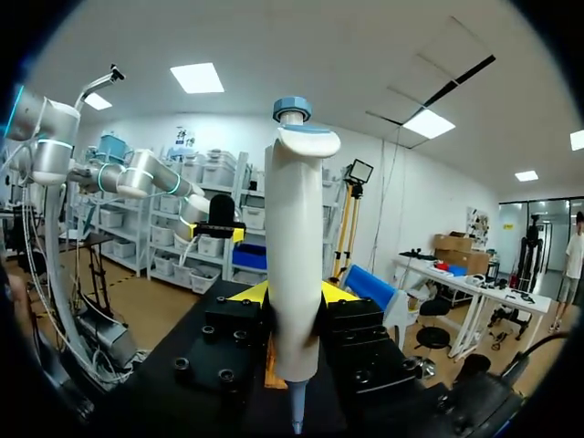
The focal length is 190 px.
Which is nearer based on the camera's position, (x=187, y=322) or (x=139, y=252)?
(x=187, y=322)

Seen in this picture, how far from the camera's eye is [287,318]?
79 millimetres

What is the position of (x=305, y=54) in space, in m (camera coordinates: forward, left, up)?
(1.323, -0.085, 1.466)

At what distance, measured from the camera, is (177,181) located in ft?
2.445

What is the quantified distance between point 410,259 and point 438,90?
2.081 meters

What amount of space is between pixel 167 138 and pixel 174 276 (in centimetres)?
219.0

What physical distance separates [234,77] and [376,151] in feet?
7.633

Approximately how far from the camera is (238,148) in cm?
260.8

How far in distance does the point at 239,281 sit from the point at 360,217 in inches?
74.62

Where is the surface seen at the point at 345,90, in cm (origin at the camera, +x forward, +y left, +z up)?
(181.0, -55.9, 139.0)

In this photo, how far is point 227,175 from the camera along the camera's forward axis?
2234 millimetres

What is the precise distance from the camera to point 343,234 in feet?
6.574

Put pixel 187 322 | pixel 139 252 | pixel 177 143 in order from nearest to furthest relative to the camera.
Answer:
pixel 187 322, pixel 139 252, pixel 177 143

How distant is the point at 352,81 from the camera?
1619mm

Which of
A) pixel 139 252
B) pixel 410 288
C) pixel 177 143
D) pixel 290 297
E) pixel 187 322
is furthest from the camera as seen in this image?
pixel 410 288

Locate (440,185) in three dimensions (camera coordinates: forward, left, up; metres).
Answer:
(2.901, -2.760, 0.533)

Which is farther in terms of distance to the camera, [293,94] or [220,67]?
[293,94]

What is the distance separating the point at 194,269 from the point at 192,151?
1746 millimetres

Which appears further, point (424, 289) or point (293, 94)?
point (424, 289)

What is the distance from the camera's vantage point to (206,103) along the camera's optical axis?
2.330 metres

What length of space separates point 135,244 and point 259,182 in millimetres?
2379

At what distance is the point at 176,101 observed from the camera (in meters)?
2.185

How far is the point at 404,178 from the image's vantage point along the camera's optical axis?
2835 mm
